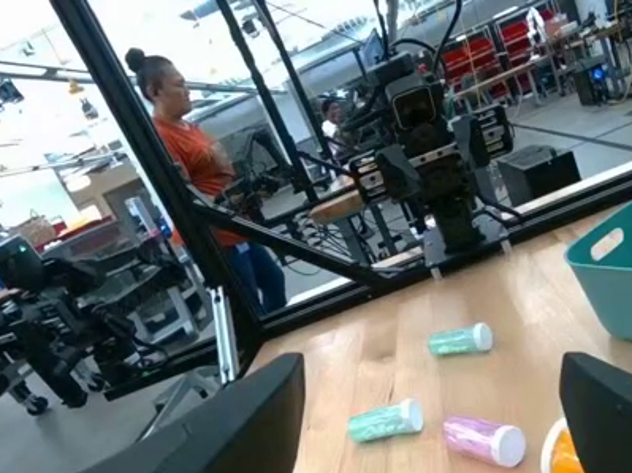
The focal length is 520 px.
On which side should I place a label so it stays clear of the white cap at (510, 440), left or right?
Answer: left
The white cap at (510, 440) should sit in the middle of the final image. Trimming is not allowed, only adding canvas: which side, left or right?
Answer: right
